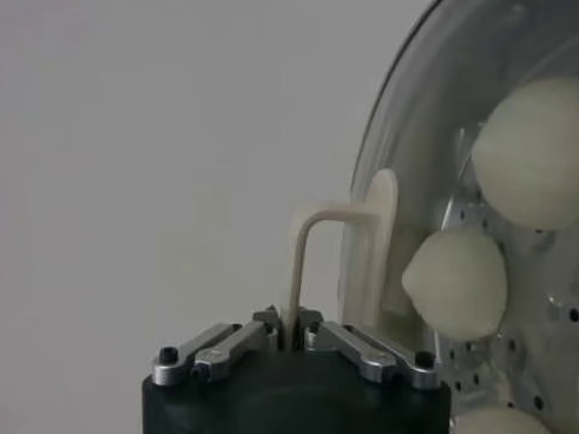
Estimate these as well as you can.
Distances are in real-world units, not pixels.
Straight-line distance, point 50,172 to point 202,198: 0.182 m.
Point 109,249 is at a depth of 0.473 m.
The range from the camera to point 202,198 is 0.469 m.
The depth at point 251,165 is 0.464 m.
Point 50,172 has a depth from the camera of 0.445 m.
The z-distance from the camera to point 142,72 is 0.427 m.
From point 291,92 to point 251,165 it is 0.096 m.
